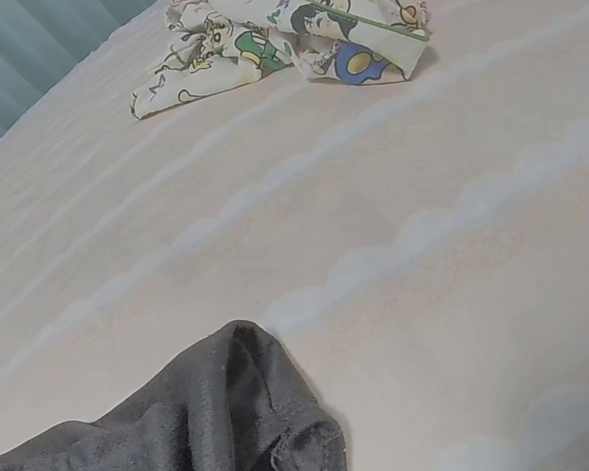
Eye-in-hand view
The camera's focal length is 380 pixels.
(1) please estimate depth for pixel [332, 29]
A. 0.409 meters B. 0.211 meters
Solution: B. 0.211 meters
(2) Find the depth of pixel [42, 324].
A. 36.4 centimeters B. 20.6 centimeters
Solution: B. 20.6 centimeters
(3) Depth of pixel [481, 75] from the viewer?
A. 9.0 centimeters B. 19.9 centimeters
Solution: B. 19.9 centimeters
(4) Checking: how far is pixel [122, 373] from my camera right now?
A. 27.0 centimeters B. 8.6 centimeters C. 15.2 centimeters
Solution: C. 15.2 centimeters
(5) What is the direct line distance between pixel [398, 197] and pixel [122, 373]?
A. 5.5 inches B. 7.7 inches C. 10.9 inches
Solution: A. 5.5 inches
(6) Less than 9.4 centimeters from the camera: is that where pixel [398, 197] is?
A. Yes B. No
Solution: B. No
